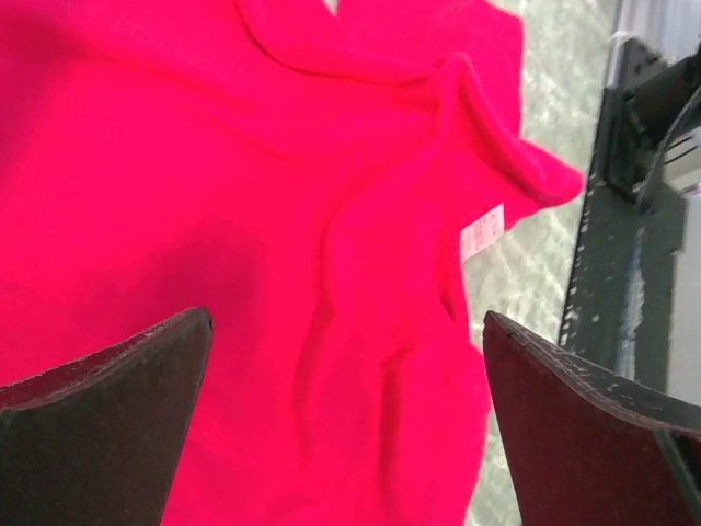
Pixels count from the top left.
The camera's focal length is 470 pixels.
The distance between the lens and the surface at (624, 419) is 0.069 m.
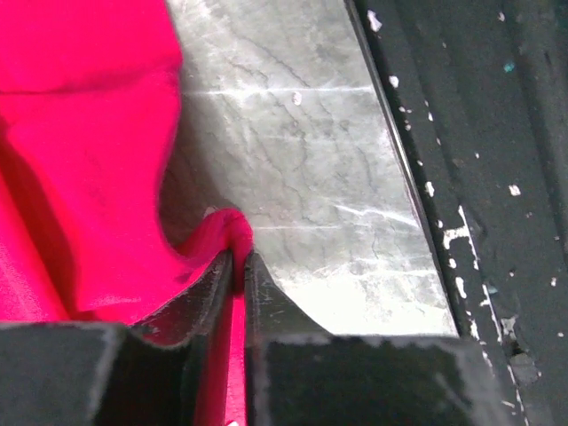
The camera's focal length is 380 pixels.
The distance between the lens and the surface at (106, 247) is 0.141 m.
